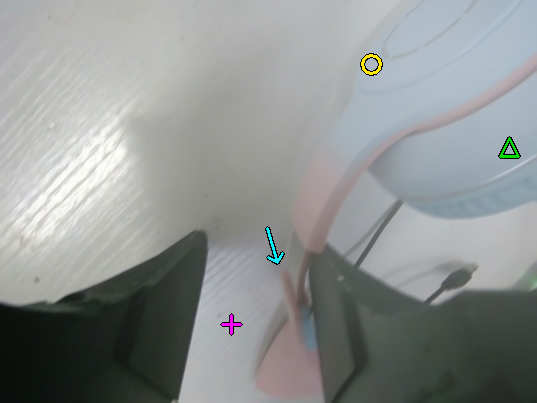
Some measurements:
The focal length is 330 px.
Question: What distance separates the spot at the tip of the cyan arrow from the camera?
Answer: Somewhere near 17 cm.

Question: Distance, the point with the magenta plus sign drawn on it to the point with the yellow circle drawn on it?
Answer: My estimate is 14 cm.

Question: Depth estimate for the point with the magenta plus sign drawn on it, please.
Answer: Roughly 17 cm.

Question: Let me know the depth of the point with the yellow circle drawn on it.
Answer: That's 12 cm.

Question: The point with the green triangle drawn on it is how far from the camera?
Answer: It's about 8 cm away.

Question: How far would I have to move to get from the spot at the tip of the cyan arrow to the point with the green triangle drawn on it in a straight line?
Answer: My estimate is 11 cm.

